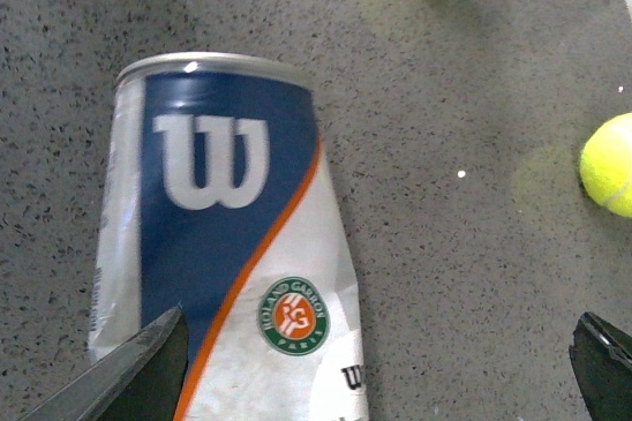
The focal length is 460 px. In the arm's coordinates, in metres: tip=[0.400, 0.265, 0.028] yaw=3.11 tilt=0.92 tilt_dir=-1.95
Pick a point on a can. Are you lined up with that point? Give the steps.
Can: at (226, 284)
Where the gripper would land if lowered straight down: (272, 340)
Offset right in the picture: about -0.019 m
Offset up in the picture: about 0.017 m
Picture right, in the arm's axes = (cos(yaw), sin(yaw)) = (cos(3.11), sin(3.11)) = (-1.000, 0.032)
Picture up, in the arm's axes = (-sin(yaw), cos(yaw)) = (-0.032, -1.000)
Move = offset right * picture right + offset up * picture up = -0.019 * (-1.000, 0.032) + 0.017 * (-0.032, -1.000) = (0.018, -0.018) m
New position = tip + move = (0.400, 0.265) + (0.018, -0.018) = (0.418, 0.247) m
Length of the move = sqrt(0.018^2 + (-0.018)^2) = 0.025 m
Lined up (within 0.02 m)? 0.025 >= 0.02, so no
